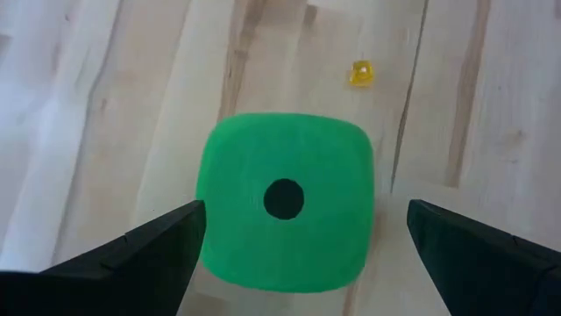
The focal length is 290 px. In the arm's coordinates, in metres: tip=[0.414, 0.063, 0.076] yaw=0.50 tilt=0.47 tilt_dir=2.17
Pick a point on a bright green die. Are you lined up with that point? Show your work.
Bright green die: pixel (285, 185)
Spot straight below the gripper: (308, 208)
Gap right in the image ≈ -0.009 m
Gap up in the image ≈ 0.010 m
Image right, in the arm's axes = (cos(yaw), sin(yaw)) = (cos(0.50), sin(0.50)) = (0.878, 0.479)
Image up, in the arm's axes = (-sin(yaw), cos(yaw)) = (-0.479, 0.878)
Move = gap right × image right + gap up × image up = -0.009 × (0.878, 0.479) + 0.010 × (-0.479, 0.878) = (-0.013, 0.004) m
New position = tip + move = (0.414, 0.063) + (-0.013, 0.004) = (0.401, 0.067) m
Length of the move = √((-0.013)² + 0.004²) = 0.014 m
Lined up (within 0.02 m)? 0.014 < 0.02, so yes
